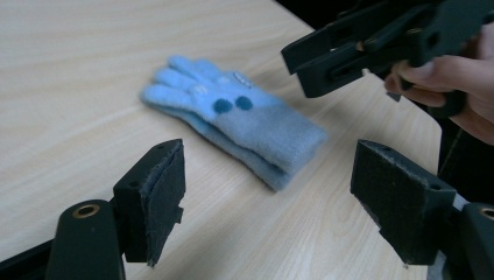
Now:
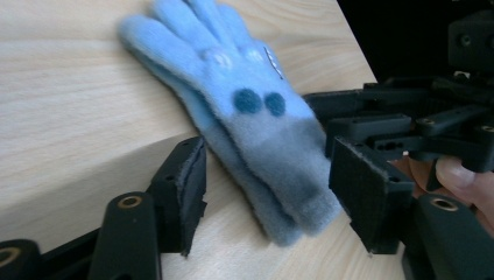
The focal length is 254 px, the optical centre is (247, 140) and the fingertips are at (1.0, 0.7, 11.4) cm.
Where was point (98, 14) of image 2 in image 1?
[129, 93]
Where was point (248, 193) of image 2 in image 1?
[245, 161]
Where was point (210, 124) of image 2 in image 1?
[205, 128]
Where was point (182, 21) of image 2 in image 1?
[172, 78]
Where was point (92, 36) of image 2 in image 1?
[128, 105]
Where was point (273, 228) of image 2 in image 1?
[269, 178]
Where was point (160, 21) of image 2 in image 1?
[160, 83]
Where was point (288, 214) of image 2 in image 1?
[272, 164]
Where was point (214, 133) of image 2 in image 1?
[210, 132]
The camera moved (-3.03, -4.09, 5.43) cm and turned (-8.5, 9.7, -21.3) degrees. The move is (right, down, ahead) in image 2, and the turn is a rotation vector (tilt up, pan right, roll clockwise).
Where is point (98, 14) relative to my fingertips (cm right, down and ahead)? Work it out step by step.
Same point in image 1: (129, 93)
Lens distortion: small
Corrected for the turn = (129, 93) rotated by (8.5, -9.7, 21.3) degrees = (102, -9)
Shift in y = -9 − 14 = -23 px
Pixels from centre = -9 − 140 = -149 px
Depth = (focal length × move down − pixels from centre × move ahead) ÷ shift = (254 × (-4.09) − (-149) × 5.43) ÷ (-23) = (-1038.86 − (-809.07)) ÷ (-23) = -229.79 ÷ (-23) = 10.0 cm
Right of the camera = (x − centre x) × depth ÷ focal length = (98 − 247) × 10.0 ÷ 254 = -5.9 cm
Down from the camera = (y − centre y) × depth ÷ focal length = (14 − 140) × 10.0 ÷ 254 = -5.0 cm
Offset = (right, down, depth) − fingertips = (-5.9, -5.0, 10.0) − (1.0, 0.7, 11.4) = (-6.9, -5.7, -1.4) cm
Would the fingertips close on that exact spot? no
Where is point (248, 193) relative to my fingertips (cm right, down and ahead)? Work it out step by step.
Same point in image 1: (245, 161)
Lens distortion: small
Corrected for the turn = (245, 161) rotated by (8.5, -9.7, 21.3) degrees = (202, 114)
Shift in y = 114 − 193 = -79 px
Pixels from centre = 114 − 140 = -26 px
Depth = (focal length × move down − pixels from centre × move ahead) ÷ shift = (254 × (-4.09) − (-26) × 5.43) ÷ (-79) = (-1038.86 − (-141.18)) ÷ (-79) = -897.68 ÷ (-79) = 11.4 cm
Right of the camera = (x − centre x) × depth ÷ focal length = (248 − 247) × 11.4 ÷ 254 = 0.0 cm
Down from the camera = (y − centre y) × depth ÷ focal length = (193 − 140) × 11.4 ÷ 254 = 2.4 cm
Offset = (right, down, depth) − fingertips = (0.0, 2.4, 11.4) − (1.0, 0.7, 11.4) = (-1.0, 1.7, 0.0) cm
Would the fingertips close on that exact spot? maybe
